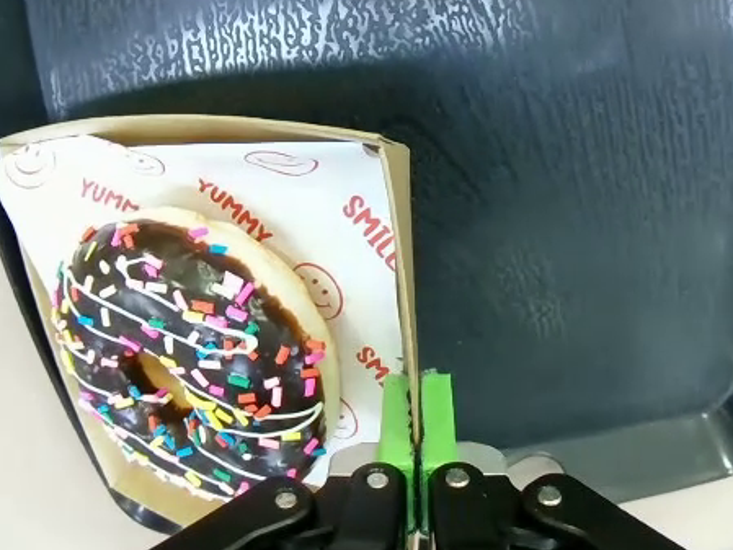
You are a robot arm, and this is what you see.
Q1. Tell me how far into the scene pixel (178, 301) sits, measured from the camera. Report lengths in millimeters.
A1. roughly 146 millimeters

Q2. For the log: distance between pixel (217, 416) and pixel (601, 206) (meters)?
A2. roughly 0.137 meters

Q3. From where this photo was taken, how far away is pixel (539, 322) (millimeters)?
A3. roughly 205 millimeters

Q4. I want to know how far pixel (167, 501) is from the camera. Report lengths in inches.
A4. roughly 7.7 inches

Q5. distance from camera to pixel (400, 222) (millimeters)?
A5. roughly 135 millimeters

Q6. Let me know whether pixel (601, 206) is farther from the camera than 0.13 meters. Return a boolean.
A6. true

